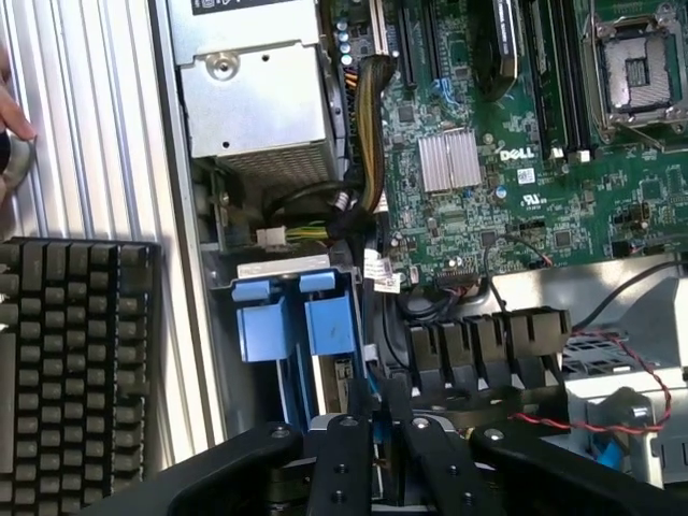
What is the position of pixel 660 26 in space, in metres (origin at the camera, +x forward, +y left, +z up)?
(0.329, -0.249, 0.186)

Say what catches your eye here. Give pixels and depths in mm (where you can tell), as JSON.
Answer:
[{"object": "disk", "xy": [321, 323], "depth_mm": 203}, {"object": "red-black wires", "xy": [624, 429]}]

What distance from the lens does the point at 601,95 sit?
0.329 metres

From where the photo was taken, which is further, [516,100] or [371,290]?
[516,100]

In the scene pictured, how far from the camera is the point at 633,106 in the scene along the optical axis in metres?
0.329

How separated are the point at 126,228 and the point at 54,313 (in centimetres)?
8.9

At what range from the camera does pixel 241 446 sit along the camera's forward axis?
95 millimetres

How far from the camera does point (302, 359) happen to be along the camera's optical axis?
247 mm

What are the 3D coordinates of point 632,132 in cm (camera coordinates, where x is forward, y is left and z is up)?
(31.4, -21.7, 9.8)

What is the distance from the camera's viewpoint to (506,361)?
0.263 metres

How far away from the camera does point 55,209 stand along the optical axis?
37.0 centimetres

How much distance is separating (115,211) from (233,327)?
0.226 metres

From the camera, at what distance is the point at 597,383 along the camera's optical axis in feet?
0.847

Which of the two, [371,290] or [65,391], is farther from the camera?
[65,391]

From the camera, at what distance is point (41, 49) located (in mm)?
370

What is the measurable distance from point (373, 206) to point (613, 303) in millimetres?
212

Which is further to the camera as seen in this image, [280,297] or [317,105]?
[280,297]

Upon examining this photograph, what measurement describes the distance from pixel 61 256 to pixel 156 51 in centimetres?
19.3
